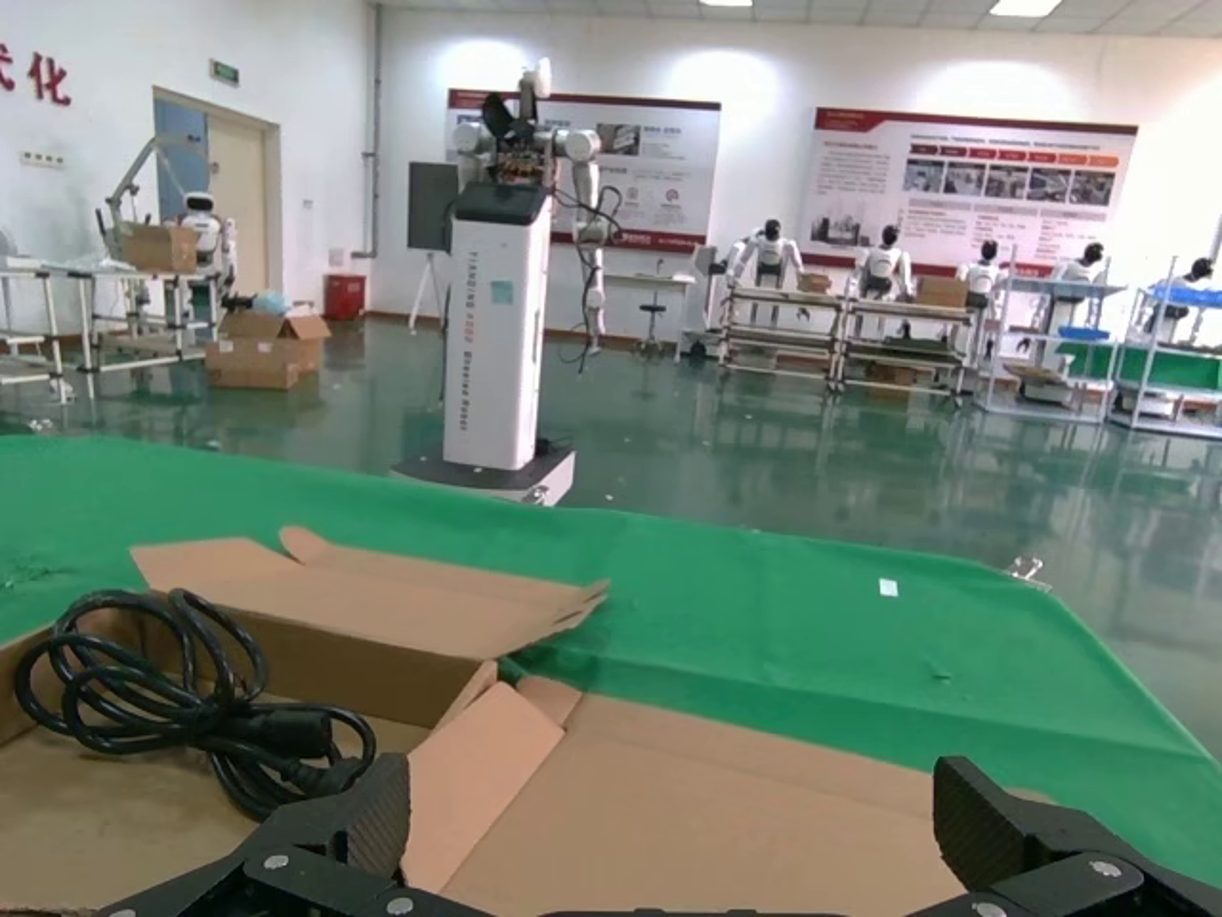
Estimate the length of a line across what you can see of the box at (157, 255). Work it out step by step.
Actual size ≈ 27.8 cm
Opposite edges: (156, 272), (160, 227)
Size in pixels = sqrt((160 - 156)^2 + (272 - 227)^2) = 45 px
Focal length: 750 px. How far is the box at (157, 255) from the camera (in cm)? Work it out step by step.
Distance = focal length * actual size / size in pixels = 750 * 27.8 / 45 = 463.3 cm
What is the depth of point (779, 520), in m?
3.199
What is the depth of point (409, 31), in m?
6.564
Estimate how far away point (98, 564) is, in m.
0.614
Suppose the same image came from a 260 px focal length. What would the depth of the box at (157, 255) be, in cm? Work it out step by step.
Distance = focal length * actual size / size in pixels = 260 * 27.8 / 45 = 160.6 cm
